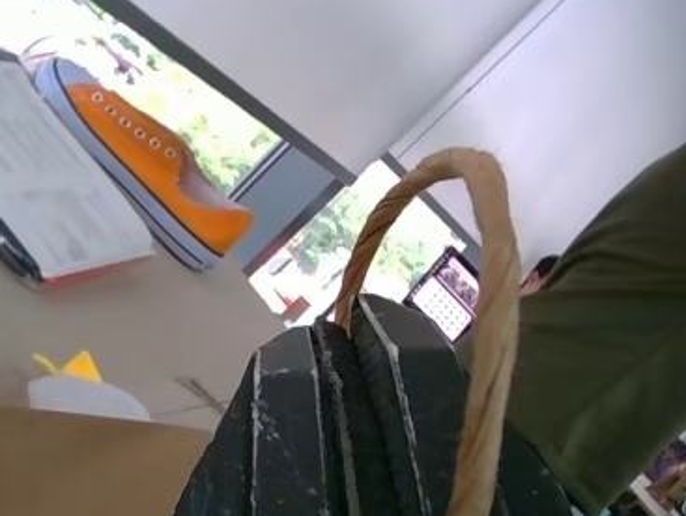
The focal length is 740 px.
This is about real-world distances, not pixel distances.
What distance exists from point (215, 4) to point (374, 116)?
390 mm

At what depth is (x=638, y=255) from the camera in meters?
1.002

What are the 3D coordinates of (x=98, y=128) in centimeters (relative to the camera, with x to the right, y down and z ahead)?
(-23.1, -12.3, 69.0)

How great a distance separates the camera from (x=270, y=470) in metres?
0.063

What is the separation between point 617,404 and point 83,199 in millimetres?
772

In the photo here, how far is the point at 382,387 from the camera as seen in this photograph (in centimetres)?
7.1

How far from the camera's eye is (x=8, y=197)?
0.469 metres

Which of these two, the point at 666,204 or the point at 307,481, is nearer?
the point at 307,481

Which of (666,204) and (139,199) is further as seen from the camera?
(666,204)

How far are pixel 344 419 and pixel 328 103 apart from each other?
3.500 feet

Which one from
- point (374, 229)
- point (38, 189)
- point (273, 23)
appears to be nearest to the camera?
point (374, 229)

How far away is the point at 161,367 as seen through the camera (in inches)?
20.37

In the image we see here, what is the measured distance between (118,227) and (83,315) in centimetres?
9.6

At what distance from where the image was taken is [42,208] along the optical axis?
491 millimetres

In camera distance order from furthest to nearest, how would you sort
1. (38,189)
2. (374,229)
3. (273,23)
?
(273,23), (38,189), (374,229)

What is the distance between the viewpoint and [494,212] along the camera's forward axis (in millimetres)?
66

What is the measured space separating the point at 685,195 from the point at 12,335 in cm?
86.2

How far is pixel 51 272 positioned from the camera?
453mm

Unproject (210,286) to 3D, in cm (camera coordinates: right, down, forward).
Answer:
(-13.1, 2.9, 72.6)

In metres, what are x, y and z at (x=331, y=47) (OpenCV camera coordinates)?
(-0.017, -0.288, 1.037)

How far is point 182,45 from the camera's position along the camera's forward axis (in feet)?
2.887

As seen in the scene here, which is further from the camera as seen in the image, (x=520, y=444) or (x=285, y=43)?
(x=285, y=43)

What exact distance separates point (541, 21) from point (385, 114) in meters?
0.315
